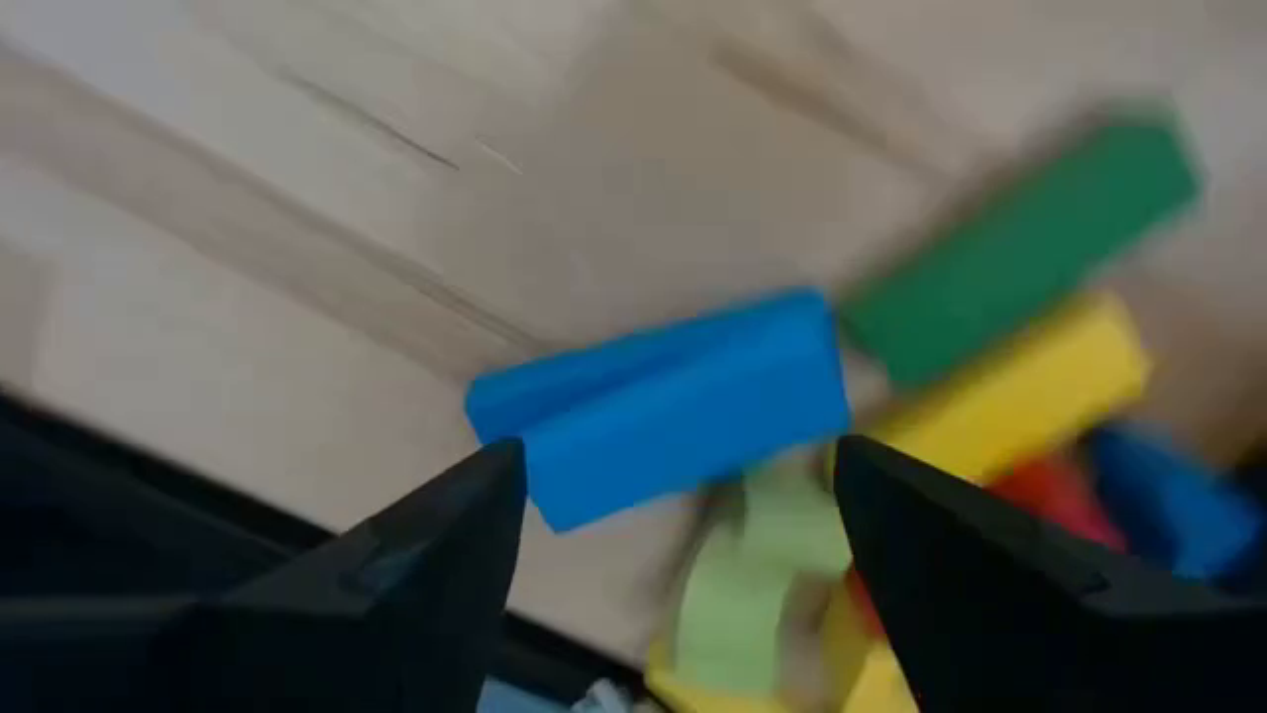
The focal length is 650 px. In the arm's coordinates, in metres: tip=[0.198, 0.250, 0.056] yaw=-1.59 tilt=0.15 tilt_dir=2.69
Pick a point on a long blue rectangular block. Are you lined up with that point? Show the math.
Long blue rectangular block: at (664, 412)
Going straight down, the gripper lands at: (695, 373)
Error right in the image ≈ -0.007 m
Error up in the image ≈ -0.009 m
Image right, in the arm's axes = (cos(yaw), sin(yaw)) = (cos(-1.59), sin(-1.59)) = (-0.019, -1.000)
Image up, in the arm's axes = (-sin(yaw), cos(yaw)) = (1.000, -0.019)
Move = error right * image right + error up * image up = -0.007 * (-0.019, -1.000) + (-0.009) * (1.000, -0.019) = (-0.009, 0.007) m
Target = tip + move = (0.198, 0.250) + (-0.009, 0.007) = (0.189, 0.257) m
Length of the move = sqrt((-0.009)^2 + 0.007^2) = 0.011 m
Lined up (within 0.02 m)? 0.011 < 0.02, so yes
